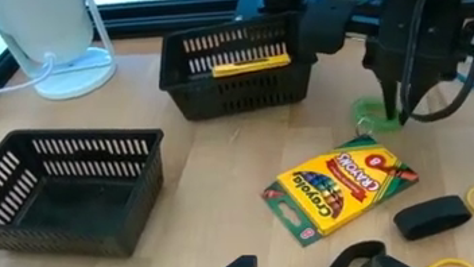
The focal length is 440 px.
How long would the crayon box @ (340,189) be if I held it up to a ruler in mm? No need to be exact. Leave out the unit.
116
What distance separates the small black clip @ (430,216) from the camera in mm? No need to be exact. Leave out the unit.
325
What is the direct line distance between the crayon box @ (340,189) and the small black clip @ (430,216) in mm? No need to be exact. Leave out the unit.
75
